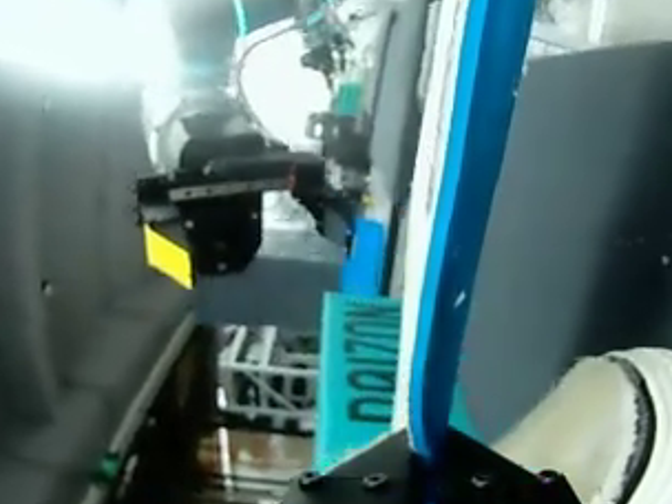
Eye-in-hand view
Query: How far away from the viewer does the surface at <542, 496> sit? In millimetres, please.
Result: roughly 74mm
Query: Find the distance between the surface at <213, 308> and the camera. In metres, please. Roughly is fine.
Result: roughly 2.10m
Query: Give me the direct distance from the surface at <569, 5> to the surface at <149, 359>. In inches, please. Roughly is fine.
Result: roughly 180in
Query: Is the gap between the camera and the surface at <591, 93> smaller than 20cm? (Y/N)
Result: N
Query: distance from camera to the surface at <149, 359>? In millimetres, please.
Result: roughly 4443mm
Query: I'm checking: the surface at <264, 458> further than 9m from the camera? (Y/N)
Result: N
